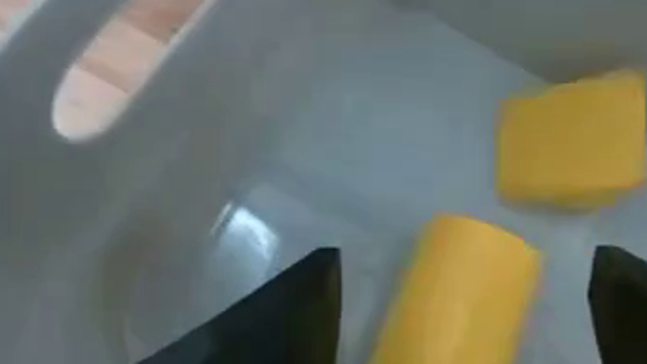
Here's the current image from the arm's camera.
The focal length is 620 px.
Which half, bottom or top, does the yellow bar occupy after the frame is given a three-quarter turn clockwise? top
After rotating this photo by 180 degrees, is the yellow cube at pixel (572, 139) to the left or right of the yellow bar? left
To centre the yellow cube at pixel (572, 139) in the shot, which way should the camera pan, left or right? right
